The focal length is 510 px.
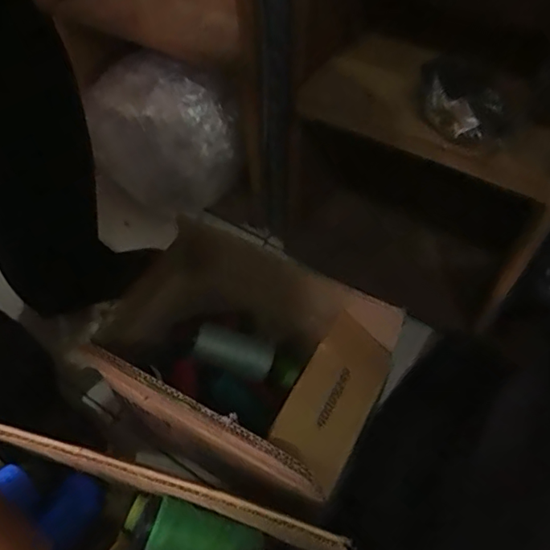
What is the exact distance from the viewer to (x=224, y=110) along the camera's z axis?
2.568 feet

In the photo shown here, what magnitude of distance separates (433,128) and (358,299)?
0.209 metres

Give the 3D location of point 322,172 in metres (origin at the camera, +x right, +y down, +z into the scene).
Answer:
(0.092, -0.196, 0.975)

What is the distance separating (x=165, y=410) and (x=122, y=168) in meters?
0.473

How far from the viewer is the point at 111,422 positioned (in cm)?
75.4

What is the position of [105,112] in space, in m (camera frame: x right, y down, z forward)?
(-0.273, -0.262, 0.820)

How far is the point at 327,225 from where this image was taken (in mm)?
1007

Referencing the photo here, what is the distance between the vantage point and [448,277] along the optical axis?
2.773 ft

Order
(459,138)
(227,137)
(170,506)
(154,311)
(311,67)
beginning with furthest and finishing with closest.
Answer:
(227,137) > (154,311) > (311,67) > (459,138) > (170,506)

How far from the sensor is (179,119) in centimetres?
77.7

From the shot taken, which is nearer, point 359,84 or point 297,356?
point 359,84

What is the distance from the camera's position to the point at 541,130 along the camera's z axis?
542 mm

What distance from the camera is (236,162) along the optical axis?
834 millimetres

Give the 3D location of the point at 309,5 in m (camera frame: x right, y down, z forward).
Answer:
(0.037, -0.291, 0.549)

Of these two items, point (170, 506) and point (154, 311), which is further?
point (154, 311)

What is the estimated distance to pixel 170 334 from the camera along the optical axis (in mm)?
710

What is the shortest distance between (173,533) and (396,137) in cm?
48.2

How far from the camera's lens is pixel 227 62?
737 millimetres

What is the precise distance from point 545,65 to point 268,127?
1.158ft

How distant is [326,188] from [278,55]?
1.246ft

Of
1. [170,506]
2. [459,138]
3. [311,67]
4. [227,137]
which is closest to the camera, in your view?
[170,506]

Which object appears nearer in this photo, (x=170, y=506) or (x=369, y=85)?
(x=170, y=506)

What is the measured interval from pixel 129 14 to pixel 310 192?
43.7cm
